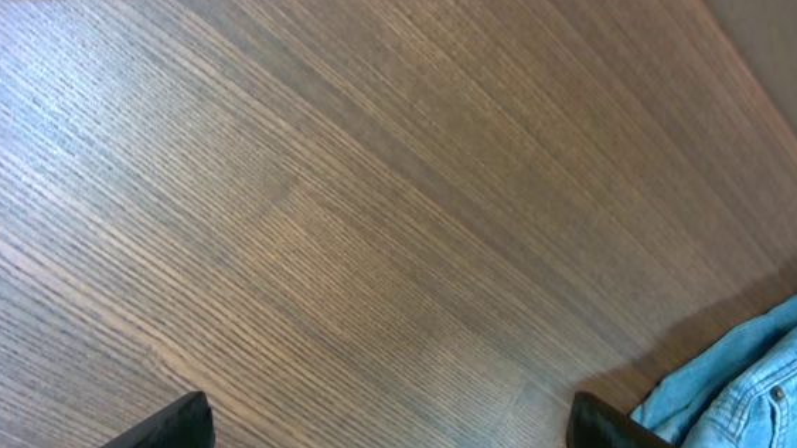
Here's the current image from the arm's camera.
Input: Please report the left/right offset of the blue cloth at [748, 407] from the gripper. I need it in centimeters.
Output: 22.3 right
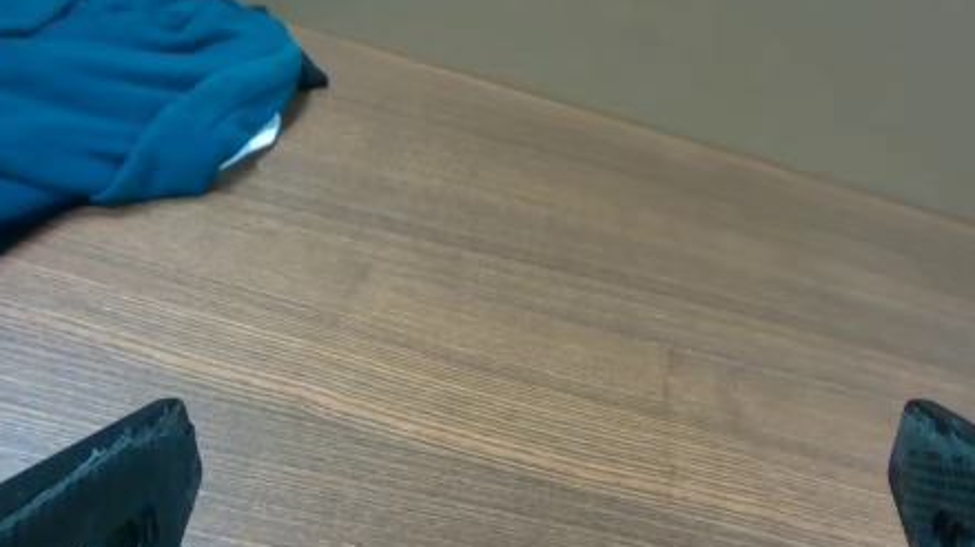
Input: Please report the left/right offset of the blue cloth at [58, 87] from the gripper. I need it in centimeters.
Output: 25.7 left
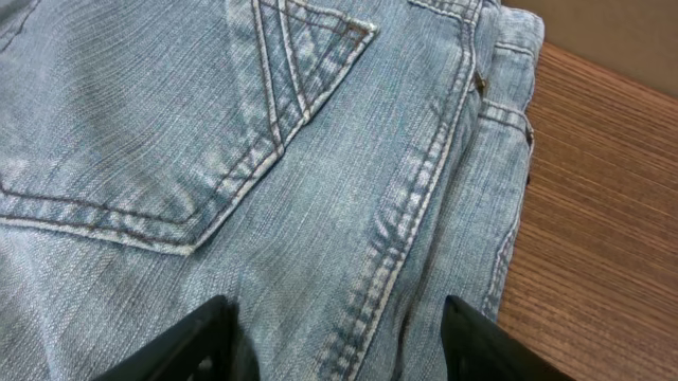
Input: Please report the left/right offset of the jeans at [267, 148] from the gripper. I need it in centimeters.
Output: 2.6 left
